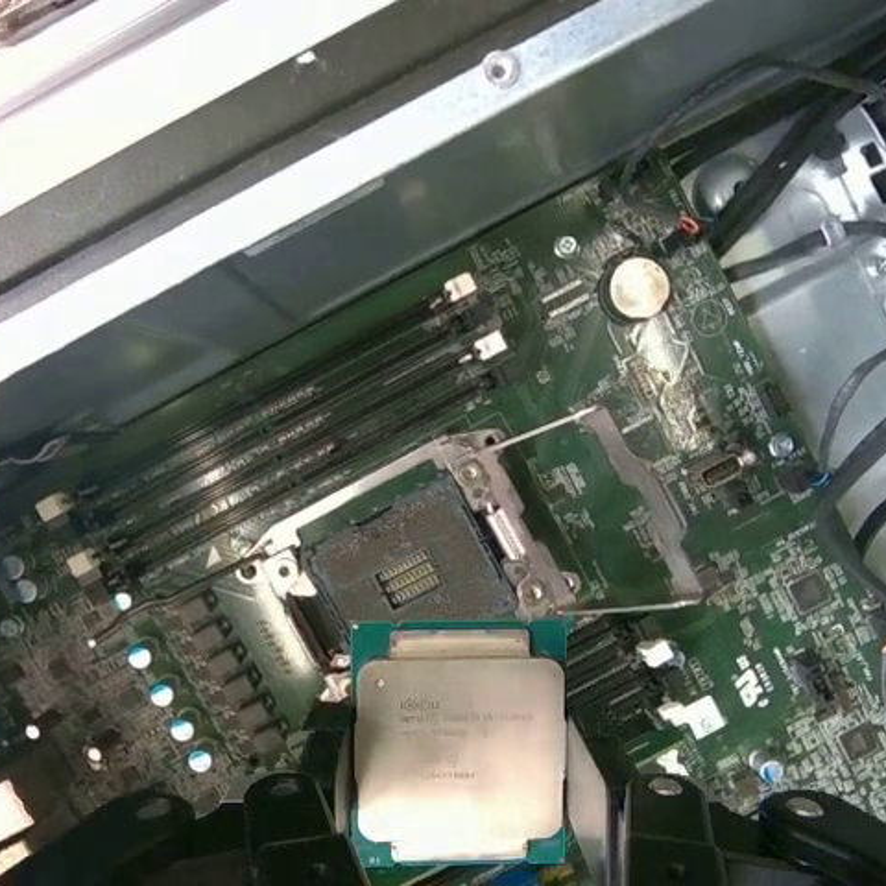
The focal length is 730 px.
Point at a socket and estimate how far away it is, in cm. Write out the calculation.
Location: (407, 578)
Edge pixels: (340, 613), (484, 539)
Size in pixels = sqrt((484 - 340)^2 + (613 - 539)^2) = 162 px
Actual size: about 5.6 cm
Distance from the camera = focal length * actual size / size in pixels = 730 * 5.6 / 162 = 25.2 cm
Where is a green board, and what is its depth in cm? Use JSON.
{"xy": [789, 610], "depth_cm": 25.8}
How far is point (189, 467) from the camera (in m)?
0.249
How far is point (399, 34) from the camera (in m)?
0.095
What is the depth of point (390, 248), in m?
0.206
